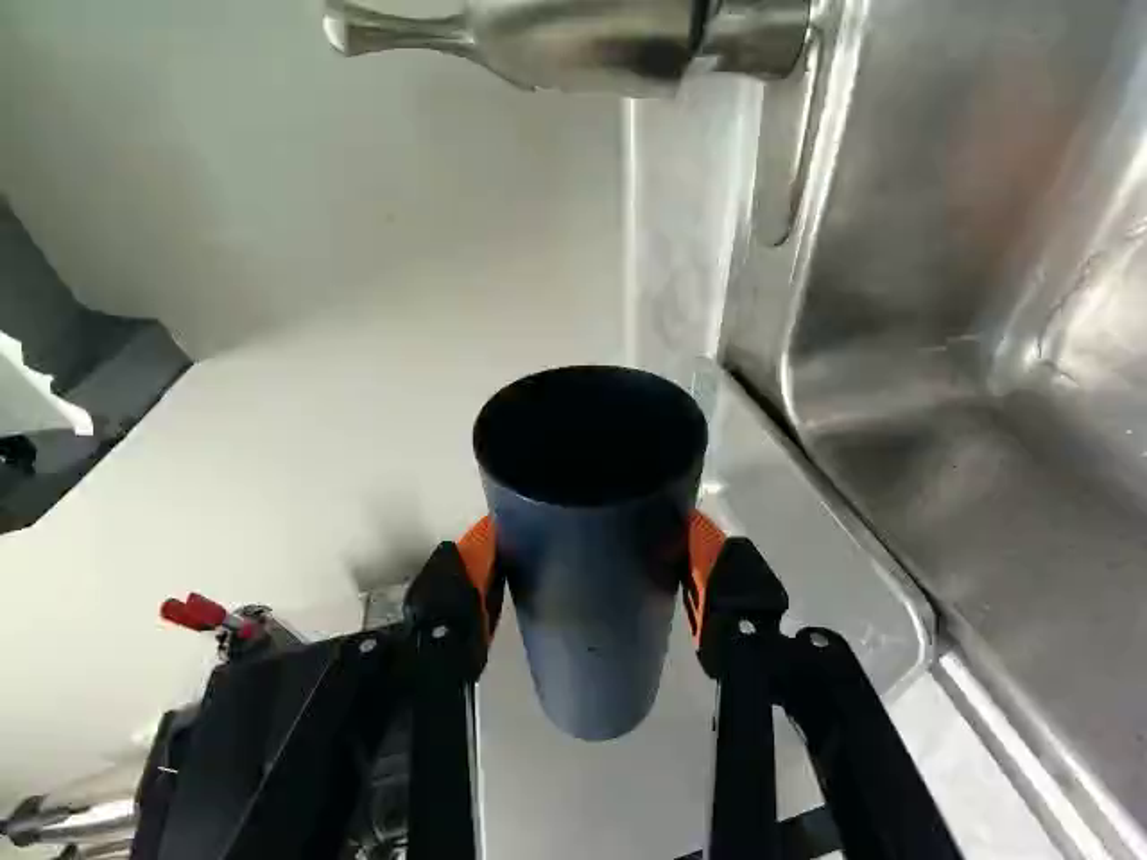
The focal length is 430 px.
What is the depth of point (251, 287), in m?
0.379
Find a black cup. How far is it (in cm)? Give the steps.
Pixel: (592, 452)
Endpoints: (576, 368), (645, 714)
Size in pixels = √((645 - 576)² + (714 - 368)²) = 353 px
Actual size ≈ 15.6 cm
Depth = focal length × actual size / size in pixels = 430 × 15.6 / 353 = 19.0 cm
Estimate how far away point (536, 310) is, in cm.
45.0
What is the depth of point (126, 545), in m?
0.520
